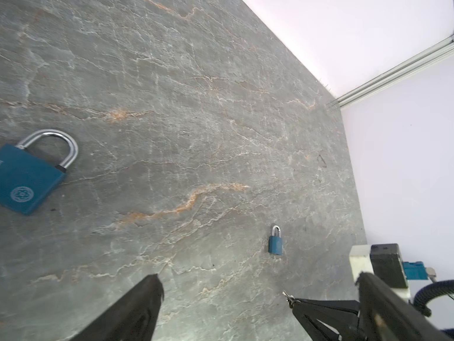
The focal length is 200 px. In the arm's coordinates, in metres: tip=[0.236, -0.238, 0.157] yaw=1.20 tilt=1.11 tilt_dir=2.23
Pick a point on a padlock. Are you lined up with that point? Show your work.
Padlock: pixel (276, 241)
Spot straight below the gripper: (142, 278)
Gap right in the image ≈ 0.181 m
Gap up in the image ≈ 0.042 m
Image right, in the arm's axes = (cos(yaw), sin(yaw)) = (cos(1.20), sin(1.20)) = (0.362, 0.932)
Image up, in the arm's axes = (-sin(yaw), cos(yaw)) = (-0.932, 0.362)
Move = gap right × image right + gap up × image up = 0.181 × (0.362, 0.932) + 0.042 × (-0.932, 0.362) = (0.026, 0.184) m
Target = tip + move = (0.236, -0.238) + (0.026, 0.184) = (0.262, -0.054) m
Length of the move = √(0.026² + 0.184²) = 0.186 m
Lined up (within 0.02 m)? 0.186 ≥ 0.02, so no
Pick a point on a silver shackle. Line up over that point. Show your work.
Silver shackle: pixel (27, 141)
Spot straight below the gripper: (142, 278)
Gap right in the image ≈ -0.104 m
Gap up in the image ≈ 0.093 m
Image right, in the arm's axes = (cos(yaw), sin(yaw)) = (cos(1.20), sin(1.20)) = (0.362, 0.932)
Image up, in the arm's axes = (-sin(yaw), cos(yaw)) = (-0.932, 0.362)
Move = gap right × image right + gap up × image up = -0.104 × (0.362, 0.932) + 0.093 × (-0.932, 0.362) = (-0.124, -0.063) m
Target = tip + move = (0.236, -0.238) + (-0.124, -0.063) = (0.112, -0.301) m
Length of the move = √((-0.124)² + (-0.063)²) = 0.139 m
Lined up before the move (within 0.02 m)? 0.139 ≥ 0.02, so no
